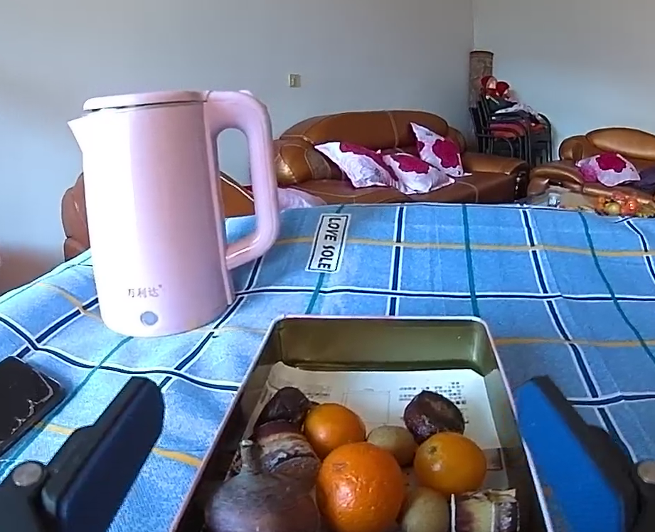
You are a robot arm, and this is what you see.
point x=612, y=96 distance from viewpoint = 3.267 m
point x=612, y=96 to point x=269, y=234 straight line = 4.279 m
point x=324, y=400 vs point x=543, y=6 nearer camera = point x=324, y=400
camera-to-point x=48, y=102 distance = 1.721 m
